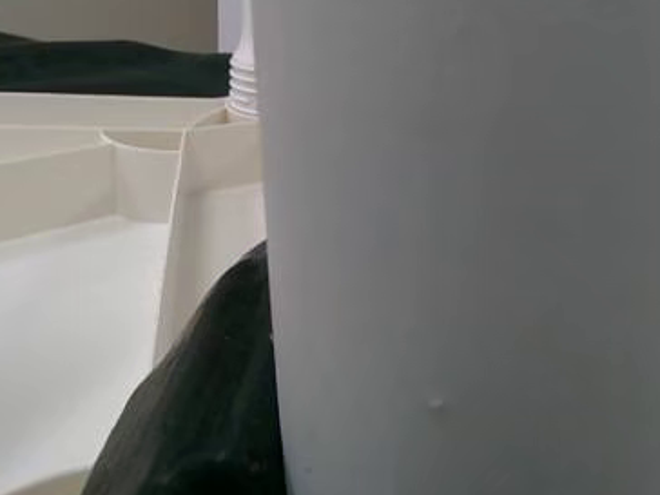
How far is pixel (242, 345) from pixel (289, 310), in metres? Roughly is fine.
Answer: Pixel (242, 345) and pixel (289, 310) are 0.01 metres apart.
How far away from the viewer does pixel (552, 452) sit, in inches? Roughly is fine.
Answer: Pixel (552, 452) appears at a camera distance of 2 inches.
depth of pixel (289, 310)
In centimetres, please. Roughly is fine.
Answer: The range from the camera to pixel (289, 310) is 6 centimetres.
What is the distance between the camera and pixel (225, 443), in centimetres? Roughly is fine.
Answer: Pixel (225, 443) lies at roughly 6 centimetres from the camera.
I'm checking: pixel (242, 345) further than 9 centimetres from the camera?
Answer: No
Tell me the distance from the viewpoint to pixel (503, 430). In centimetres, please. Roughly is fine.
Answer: The estimated depth of pixel (503, 430) from the camera is 5 centimetres.
